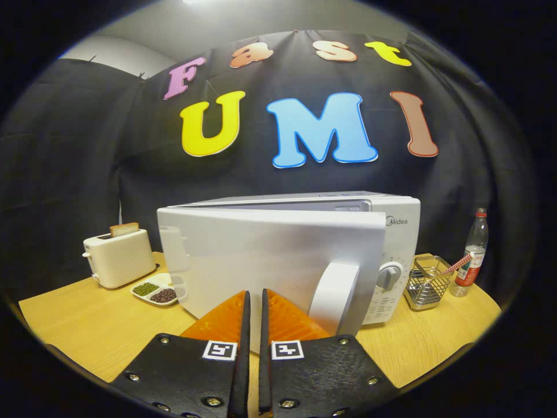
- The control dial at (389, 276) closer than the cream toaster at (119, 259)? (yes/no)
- Yes
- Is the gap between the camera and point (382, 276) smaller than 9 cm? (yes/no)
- No
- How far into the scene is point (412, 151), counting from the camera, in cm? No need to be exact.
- 48 cm
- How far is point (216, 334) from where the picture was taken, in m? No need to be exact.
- 0.07 m
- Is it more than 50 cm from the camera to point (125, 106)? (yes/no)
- Yes
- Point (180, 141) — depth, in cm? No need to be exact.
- 66 cm
